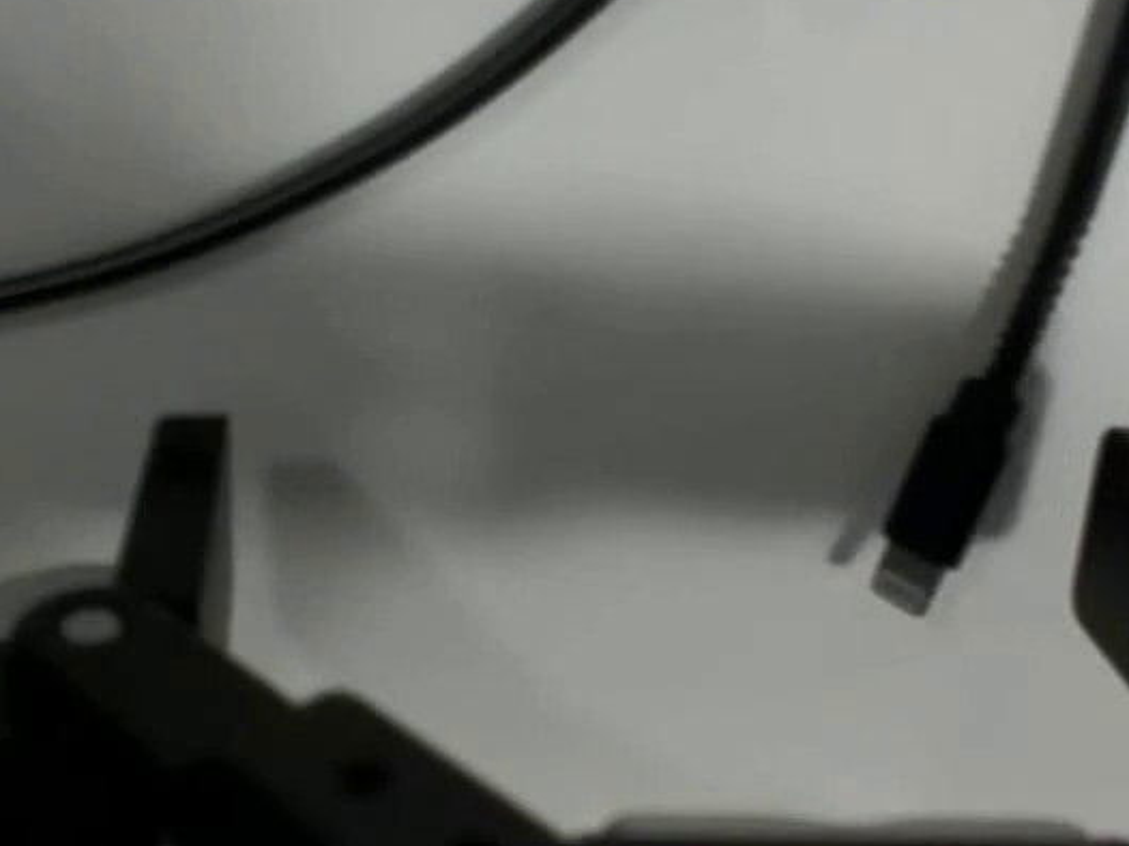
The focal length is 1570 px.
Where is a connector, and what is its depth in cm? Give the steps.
Position in the image: (951, 473)
Opposite edges: (893, 604), (999, 379)
Apparent size = √((999 − 893)² + (604 − 379)²) = 249 px
Actual size ≈ 2.7 cm
Depth = focal length × actual size ÷ apparent size = 1570 × 2.7 ÷ 249 = 17.0 cm
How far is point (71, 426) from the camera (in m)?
0.172
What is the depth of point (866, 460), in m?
0.173
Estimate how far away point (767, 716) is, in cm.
18.6
